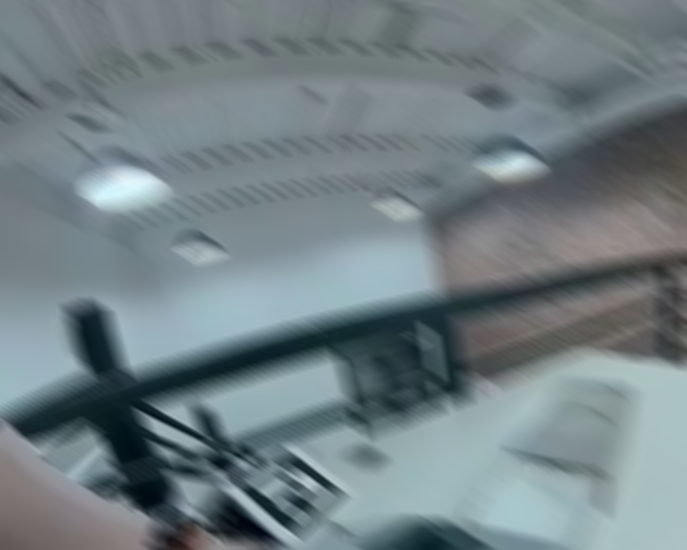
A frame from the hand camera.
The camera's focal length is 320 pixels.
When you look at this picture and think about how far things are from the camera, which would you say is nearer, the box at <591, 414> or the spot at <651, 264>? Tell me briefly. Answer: The box at <591, 414> is closer to the camera.
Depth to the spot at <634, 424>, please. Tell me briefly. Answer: 0.33m from the camera.
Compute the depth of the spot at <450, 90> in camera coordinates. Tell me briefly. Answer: Looks like 2.66m.
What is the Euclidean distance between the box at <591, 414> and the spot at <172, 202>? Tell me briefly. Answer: I get 5.53m.
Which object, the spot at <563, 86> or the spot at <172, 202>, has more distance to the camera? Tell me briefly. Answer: That's the spot at <172, 202>.
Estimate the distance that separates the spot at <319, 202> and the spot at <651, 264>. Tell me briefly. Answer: About 5.06m.
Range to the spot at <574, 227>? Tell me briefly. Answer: Somewhere near 3.20m.
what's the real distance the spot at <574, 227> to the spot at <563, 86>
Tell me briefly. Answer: The distance is about 1.62m.
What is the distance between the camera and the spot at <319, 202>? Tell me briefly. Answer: The camera is 5.68m from the spot at <319, 202>.
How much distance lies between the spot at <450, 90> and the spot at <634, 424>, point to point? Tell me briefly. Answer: Just about 3.00m.
